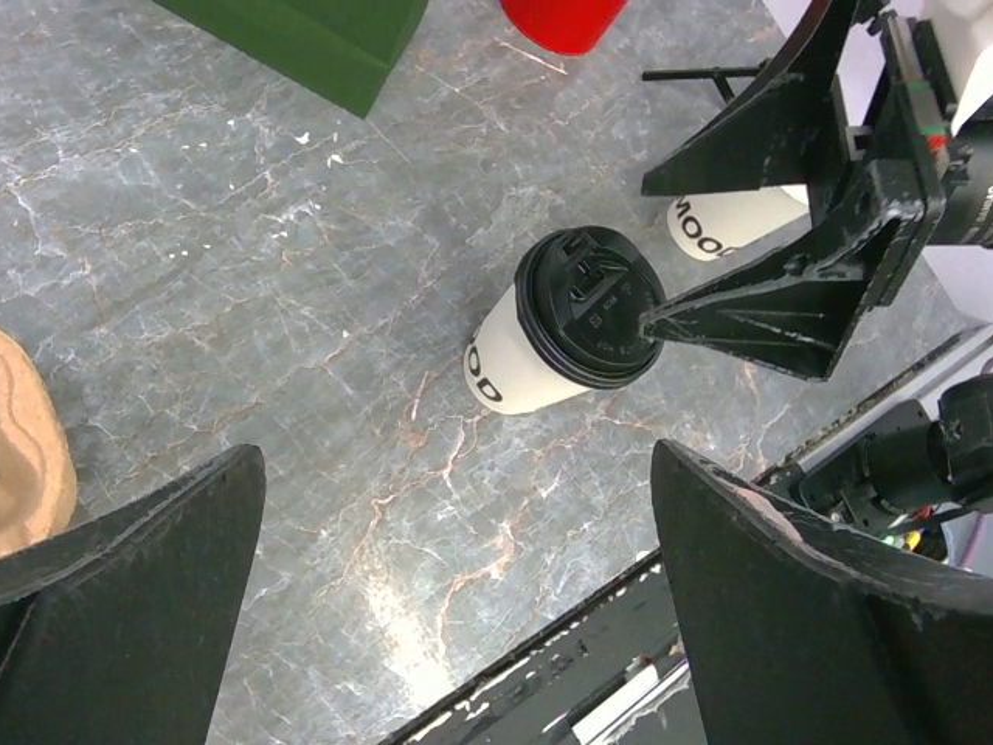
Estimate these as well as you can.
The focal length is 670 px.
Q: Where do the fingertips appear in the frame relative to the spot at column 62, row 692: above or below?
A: Above.
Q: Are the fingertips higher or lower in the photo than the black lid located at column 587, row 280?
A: Lower.
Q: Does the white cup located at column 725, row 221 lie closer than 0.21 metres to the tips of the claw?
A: Nope.
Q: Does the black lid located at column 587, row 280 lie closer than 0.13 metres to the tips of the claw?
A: Nope.
